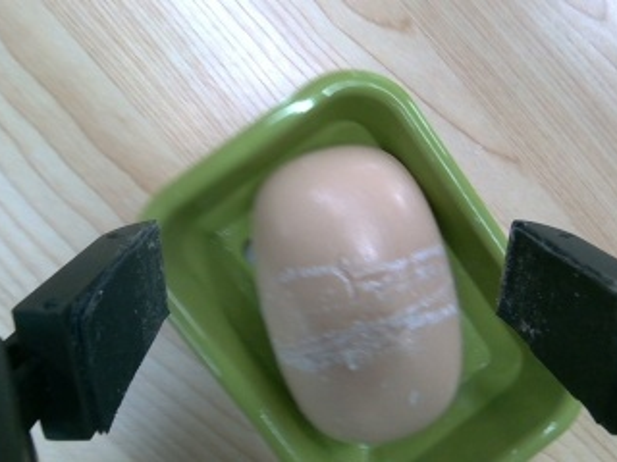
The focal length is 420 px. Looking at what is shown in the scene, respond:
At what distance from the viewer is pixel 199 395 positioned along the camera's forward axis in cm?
15.2

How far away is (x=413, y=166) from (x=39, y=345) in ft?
0.340

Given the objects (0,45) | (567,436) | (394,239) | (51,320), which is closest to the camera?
(51,320)

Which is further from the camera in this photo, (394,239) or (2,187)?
(2,187)

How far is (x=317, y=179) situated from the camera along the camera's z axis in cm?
10.3

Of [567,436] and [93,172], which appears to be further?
[567,436]

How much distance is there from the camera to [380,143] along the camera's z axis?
0.139 metres

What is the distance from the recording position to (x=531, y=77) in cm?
15.9

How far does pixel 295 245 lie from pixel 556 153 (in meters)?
0.121

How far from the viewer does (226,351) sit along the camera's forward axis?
4.83 inches

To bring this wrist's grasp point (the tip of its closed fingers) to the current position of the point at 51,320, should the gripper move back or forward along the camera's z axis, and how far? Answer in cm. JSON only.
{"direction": "back", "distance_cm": 5.2}

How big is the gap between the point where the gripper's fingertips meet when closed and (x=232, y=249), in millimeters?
47

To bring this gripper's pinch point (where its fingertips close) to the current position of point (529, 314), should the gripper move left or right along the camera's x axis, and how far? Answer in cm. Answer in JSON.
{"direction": "right", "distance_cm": 3.7}

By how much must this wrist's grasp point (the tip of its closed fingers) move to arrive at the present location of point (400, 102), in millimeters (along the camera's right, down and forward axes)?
(17, -43, 8)

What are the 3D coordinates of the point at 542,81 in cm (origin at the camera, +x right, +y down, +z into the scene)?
(9.0, -5.7, 15.9)

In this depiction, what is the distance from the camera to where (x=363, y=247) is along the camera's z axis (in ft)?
0.319

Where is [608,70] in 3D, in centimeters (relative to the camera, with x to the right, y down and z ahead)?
(11.7, -6.3, 16.2)

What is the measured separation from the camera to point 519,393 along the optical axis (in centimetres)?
14.5

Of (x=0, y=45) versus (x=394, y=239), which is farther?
(x=0, y=45)

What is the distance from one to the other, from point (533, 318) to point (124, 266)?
0.081 m

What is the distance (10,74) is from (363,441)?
0.537ft

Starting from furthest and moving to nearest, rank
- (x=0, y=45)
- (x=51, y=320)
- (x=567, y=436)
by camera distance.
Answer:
1. (x=567, y=436)
2. (x=0, y=45)
3. (x=51, y=320)

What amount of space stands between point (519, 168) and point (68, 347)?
0.158 metres

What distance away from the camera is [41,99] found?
5.68 inches

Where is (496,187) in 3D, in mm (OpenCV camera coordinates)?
(72, -17, 160)

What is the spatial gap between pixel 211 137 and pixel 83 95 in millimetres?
46

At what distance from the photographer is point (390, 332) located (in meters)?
0.099
